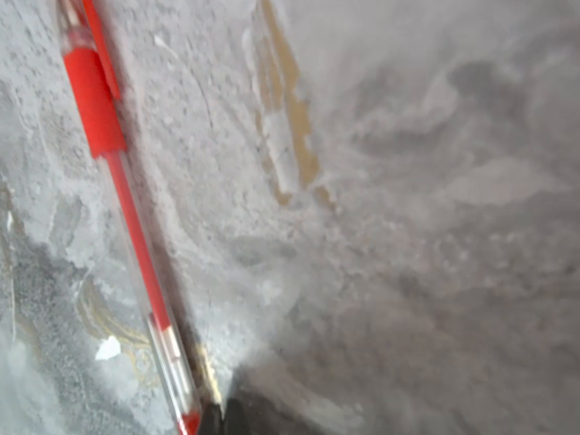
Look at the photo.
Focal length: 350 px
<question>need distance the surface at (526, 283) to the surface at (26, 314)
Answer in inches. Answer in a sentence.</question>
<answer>Measured in 3D, the distance from the surface at (526, 283) to the surface at (26, 314) is 6.1 inches.</answer>
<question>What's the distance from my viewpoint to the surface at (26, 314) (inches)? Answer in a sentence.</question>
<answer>In this image, the depth of the surface at (26, 314) is roughly 4.6 inches.</answer>
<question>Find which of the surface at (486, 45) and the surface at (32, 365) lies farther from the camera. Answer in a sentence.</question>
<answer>Of the pair the surface at (486, 45) and the surface at (32, 365), the one farther out is the surface at (32, 365).</answer>
